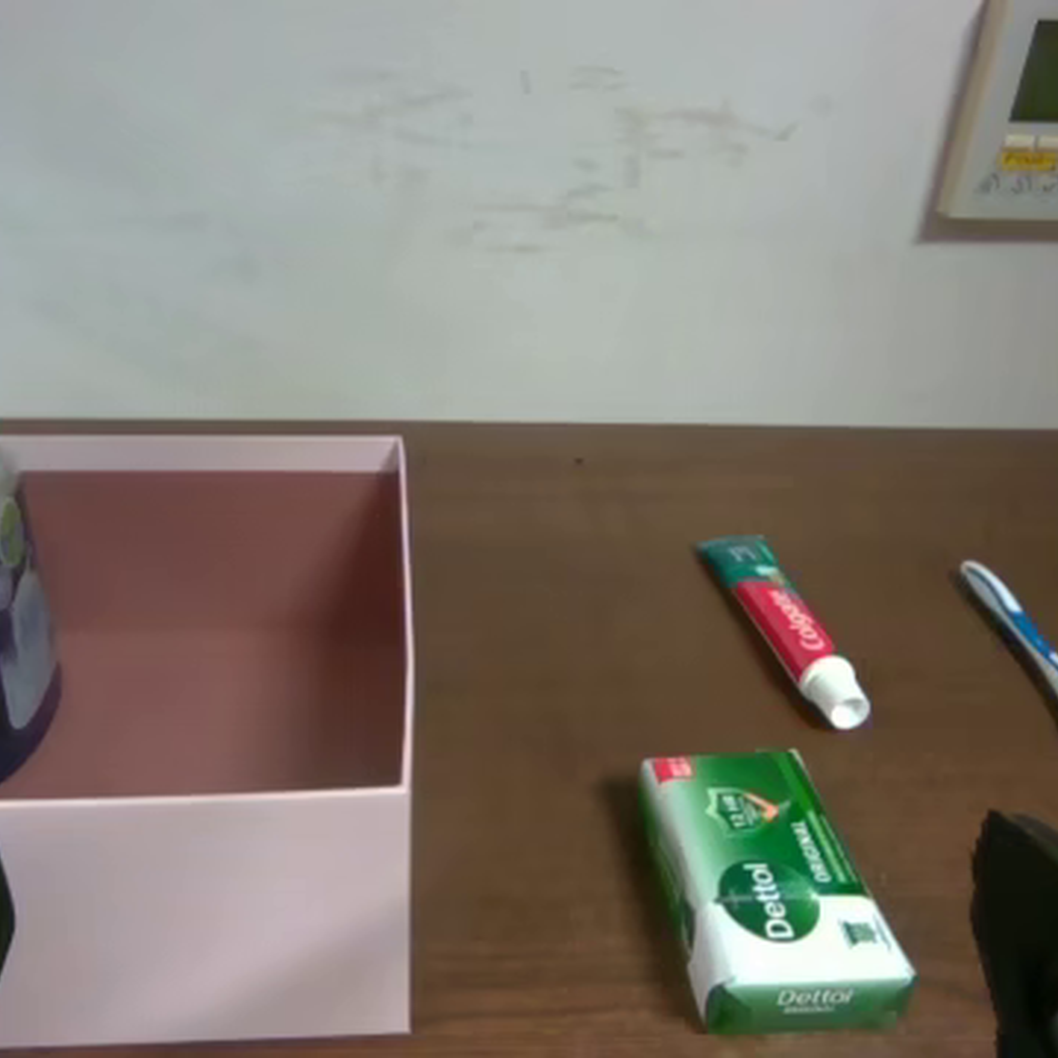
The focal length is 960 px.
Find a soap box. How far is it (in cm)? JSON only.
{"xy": [797, 956], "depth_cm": 25.2}
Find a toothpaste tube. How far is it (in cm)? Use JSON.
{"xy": [745, 562], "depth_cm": 45.9}
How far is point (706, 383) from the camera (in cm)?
63.4
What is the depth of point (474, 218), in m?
0.571
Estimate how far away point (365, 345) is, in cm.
60.6
